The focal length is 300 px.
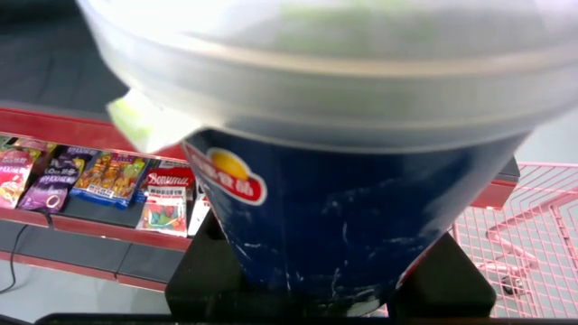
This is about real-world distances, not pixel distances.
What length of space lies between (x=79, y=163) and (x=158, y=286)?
511 millimetres

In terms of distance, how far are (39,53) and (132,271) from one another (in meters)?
0.848

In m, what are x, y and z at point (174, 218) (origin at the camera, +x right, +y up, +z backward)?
(-0.277, -0.136, -0.725)

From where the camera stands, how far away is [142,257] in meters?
1.089

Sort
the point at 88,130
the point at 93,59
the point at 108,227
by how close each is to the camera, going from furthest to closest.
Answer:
1. the point at 108,227
2. the point at 93,59
3. the point at 88,130

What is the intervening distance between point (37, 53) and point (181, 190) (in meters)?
0.388

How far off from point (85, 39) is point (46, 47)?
5.7 cm

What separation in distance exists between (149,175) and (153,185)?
0.109 feet

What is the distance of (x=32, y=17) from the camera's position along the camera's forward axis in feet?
1.707

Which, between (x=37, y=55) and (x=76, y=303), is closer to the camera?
(x=37, y=55)

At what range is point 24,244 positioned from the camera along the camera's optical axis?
1.117 meters

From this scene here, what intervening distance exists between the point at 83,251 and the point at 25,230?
256mm

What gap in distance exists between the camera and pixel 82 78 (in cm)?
41.9

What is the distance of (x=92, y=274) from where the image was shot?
42.67 inches

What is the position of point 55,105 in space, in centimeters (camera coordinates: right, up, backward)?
(-30.5, 7.7, -38.6)

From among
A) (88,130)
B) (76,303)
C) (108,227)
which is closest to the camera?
(88,130)

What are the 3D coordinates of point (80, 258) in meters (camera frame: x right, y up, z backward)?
(-0.767, -0.352, -1.091)

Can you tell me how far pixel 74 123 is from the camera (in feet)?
1.219

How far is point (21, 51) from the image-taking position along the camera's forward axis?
1.509 ft

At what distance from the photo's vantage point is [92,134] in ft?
1.226

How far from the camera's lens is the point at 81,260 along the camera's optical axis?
108.7cm

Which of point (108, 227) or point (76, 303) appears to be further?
point (76, 303)

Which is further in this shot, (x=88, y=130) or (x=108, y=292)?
(x=108, y=292)
